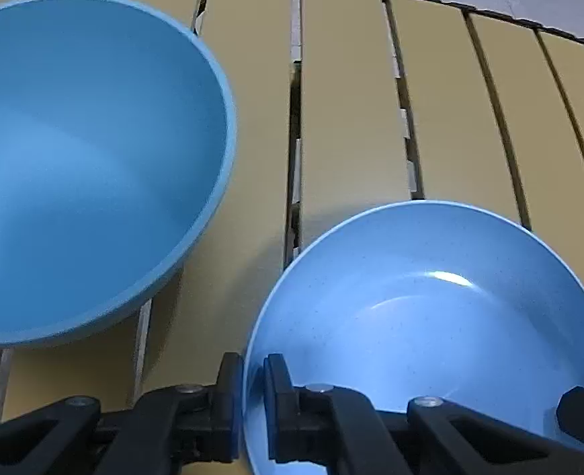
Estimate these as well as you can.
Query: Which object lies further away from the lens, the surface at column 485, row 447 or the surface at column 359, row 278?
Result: the surface at column 359, row 278
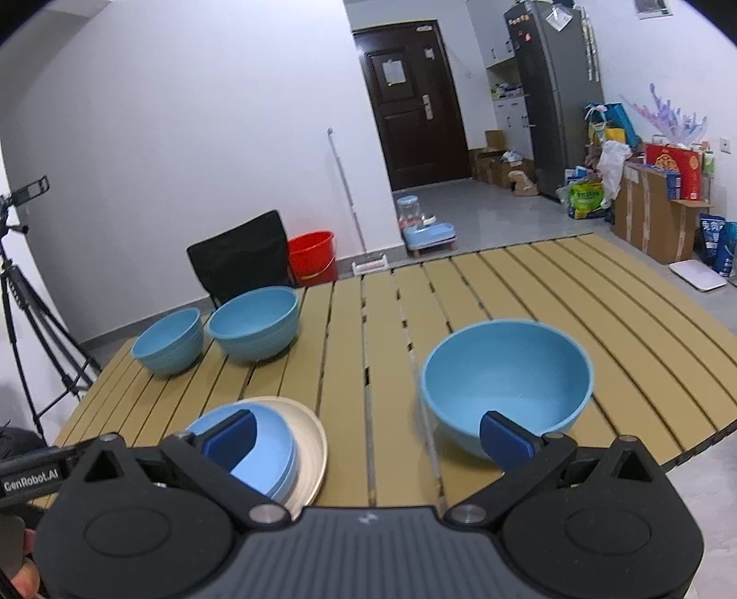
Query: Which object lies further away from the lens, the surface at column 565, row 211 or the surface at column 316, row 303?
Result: the surface at column 565, row 211
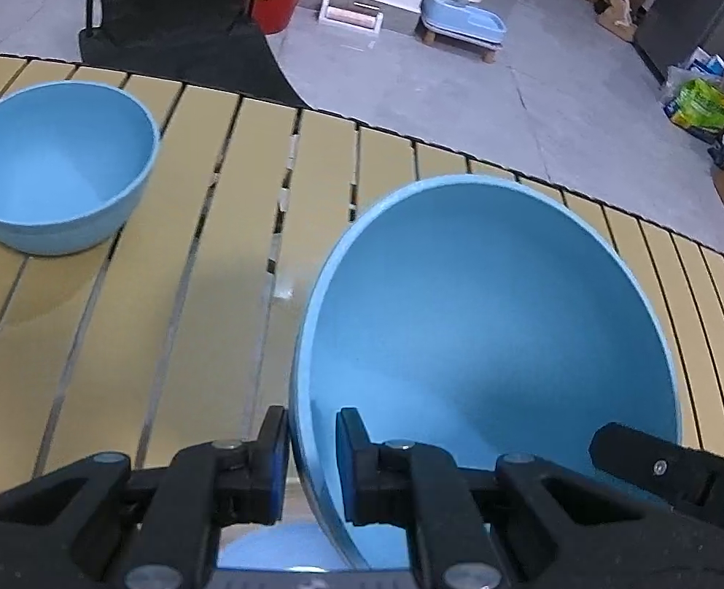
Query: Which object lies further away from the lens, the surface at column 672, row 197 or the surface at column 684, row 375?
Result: the surface at column 672, row 197
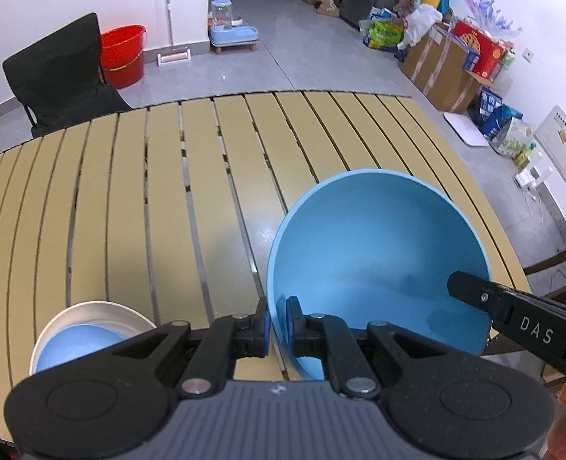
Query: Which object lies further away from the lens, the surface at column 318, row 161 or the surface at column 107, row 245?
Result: the surface at column 318, row 161
